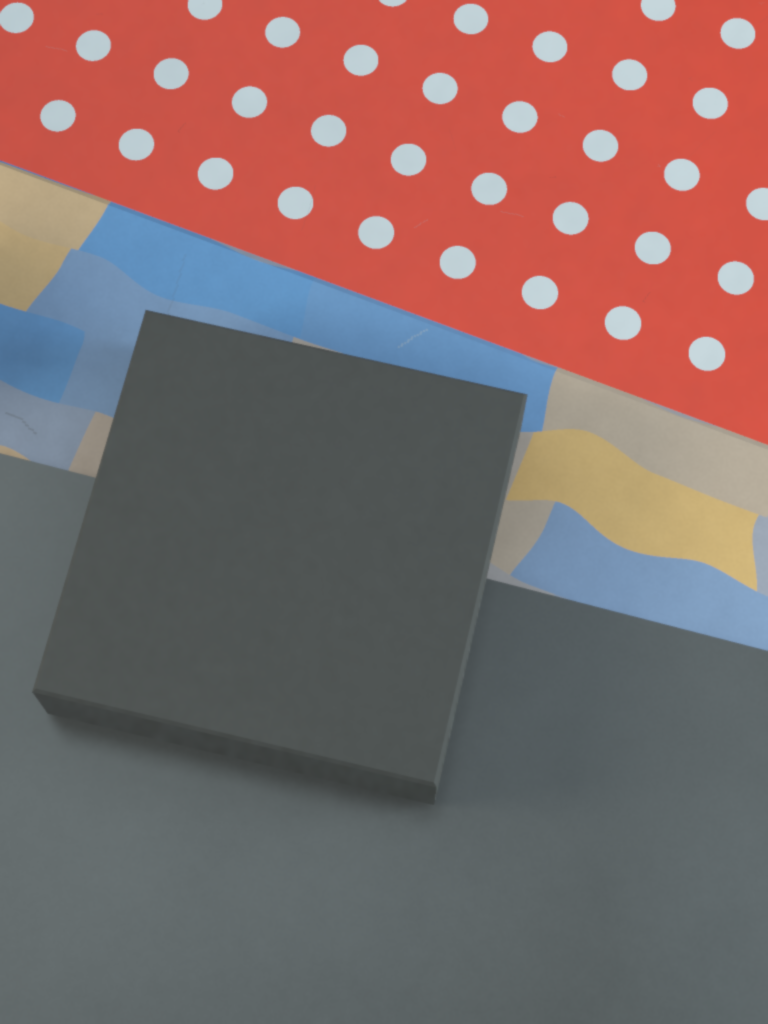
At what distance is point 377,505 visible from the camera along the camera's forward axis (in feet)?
1.521

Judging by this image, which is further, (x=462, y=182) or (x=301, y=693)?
(x=462, y=182)

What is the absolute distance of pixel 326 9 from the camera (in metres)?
1.408

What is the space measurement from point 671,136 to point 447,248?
17.2 cm

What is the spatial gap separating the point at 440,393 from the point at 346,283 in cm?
88.3

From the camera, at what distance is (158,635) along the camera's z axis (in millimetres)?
454

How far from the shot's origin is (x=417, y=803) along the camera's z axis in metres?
0.467

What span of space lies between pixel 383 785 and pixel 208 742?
40mm

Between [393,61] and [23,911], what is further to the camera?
[393,61]

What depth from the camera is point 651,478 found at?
1.614 ft

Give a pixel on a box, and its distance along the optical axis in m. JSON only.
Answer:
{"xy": [284, 556], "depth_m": 0.460}

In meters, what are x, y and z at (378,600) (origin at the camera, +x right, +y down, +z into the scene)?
(-0.001, 0.020, 0.457)

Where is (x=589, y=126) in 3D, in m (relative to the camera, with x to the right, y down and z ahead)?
(0.138, -0.259, 1.381)

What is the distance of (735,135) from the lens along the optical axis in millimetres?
1379

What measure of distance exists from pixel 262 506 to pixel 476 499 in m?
0.048

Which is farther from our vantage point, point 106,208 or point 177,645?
point 106,208

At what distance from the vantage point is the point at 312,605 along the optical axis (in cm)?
45.7

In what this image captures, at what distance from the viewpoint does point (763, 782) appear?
0.469m
